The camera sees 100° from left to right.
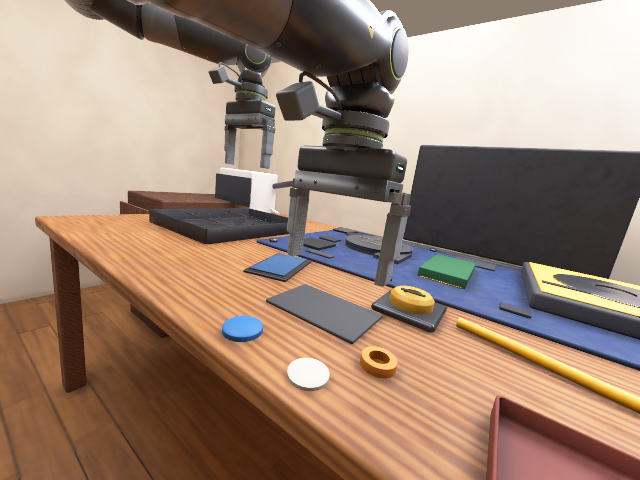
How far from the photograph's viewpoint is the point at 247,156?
269.1 cm

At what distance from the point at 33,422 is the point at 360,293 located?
4.209 feet

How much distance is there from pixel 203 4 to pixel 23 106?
224.8 cm

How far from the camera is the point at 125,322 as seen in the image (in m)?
1.601

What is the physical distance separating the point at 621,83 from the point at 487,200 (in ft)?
2.809

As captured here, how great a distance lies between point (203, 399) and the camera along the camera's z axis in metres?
1.141

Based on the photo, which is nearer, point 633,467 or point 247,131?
point 633,467

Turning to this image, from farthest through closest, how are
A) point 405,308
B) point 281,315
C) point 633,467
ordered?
1. point 405,308
2. point 281,315
3. point 633,467

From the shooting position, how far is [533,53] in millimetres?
1386

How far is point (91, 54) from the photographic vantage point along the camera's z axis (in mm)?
1701

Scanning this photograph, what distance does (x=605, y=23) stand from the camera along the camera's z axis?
1234 mm

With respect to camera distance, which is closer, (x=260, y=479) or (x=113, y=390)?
(x=260, y=479)

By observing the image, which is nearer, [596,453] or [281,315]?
[596,453]

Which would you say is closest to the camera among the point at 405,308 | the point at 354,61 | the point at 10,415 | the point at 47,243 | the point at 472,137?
the point at 354,61

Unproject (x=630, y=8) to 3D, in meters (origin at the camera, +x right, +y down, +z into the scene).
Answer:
(1.387, -1.034, 1.187)

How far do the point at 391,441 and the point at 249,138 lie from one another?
2.781 metres

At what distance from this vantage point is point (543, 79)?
1.374m

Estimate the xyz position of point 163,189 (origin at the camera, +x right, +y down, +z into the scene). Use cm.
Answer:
(-131.6, -42.5, 223.6)

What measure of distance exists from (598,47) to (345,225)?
1619mm

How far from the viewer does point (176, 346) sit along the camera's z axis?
4.756 ft

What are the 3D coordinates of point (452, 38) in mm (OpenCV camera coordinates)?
(789, -1200, 1583)

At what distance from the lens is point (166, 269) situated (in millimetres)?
631

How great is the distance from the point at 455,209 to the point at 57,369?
195.4 centimetres
